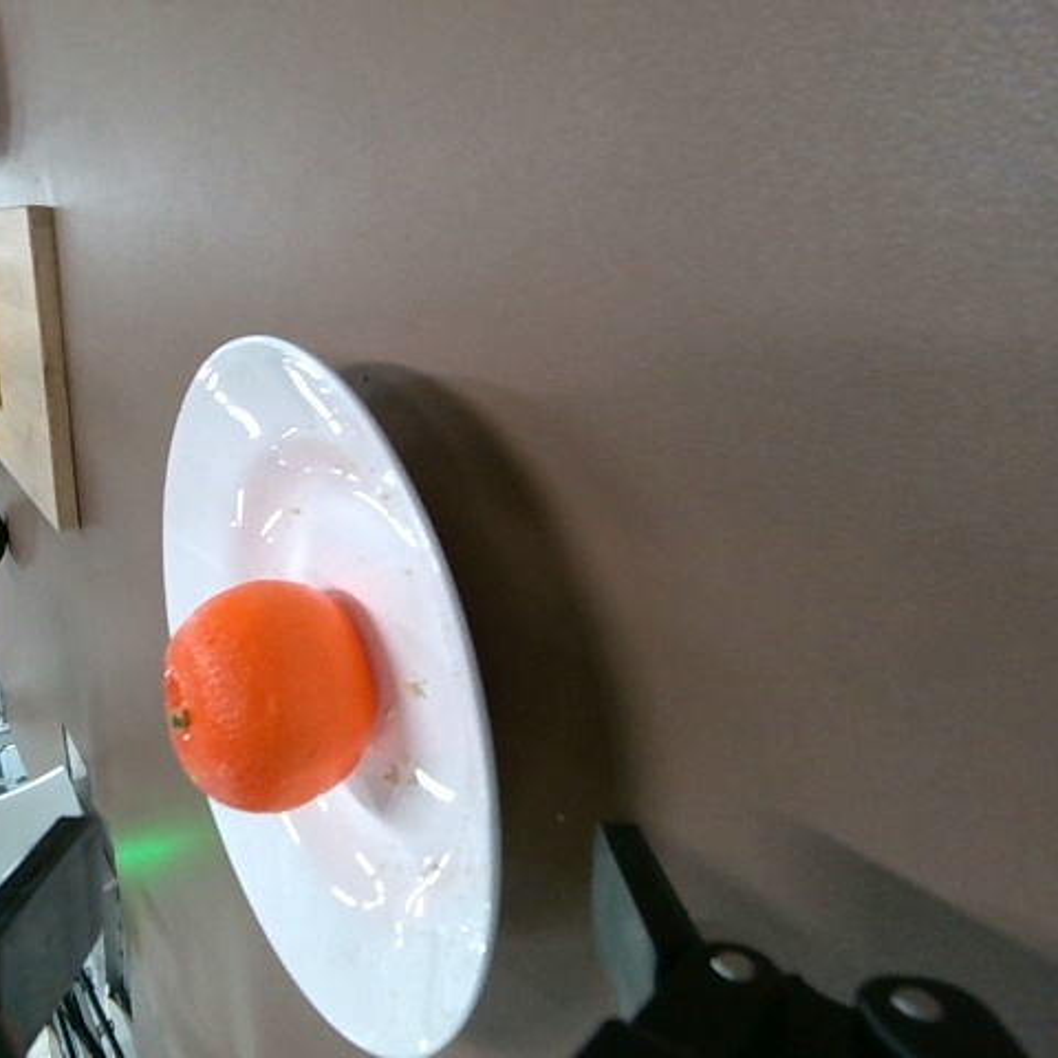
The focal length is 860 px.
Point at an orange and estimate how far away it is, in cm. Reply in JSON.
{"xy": [270, 695], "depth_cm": 25.3}
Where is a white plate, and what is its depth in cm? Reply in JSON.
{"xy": [369, 882], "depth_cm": 28.7}
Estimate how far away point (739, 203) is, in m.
0.153
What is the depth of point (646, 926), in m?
0.117
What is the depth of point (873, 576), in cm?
14.3
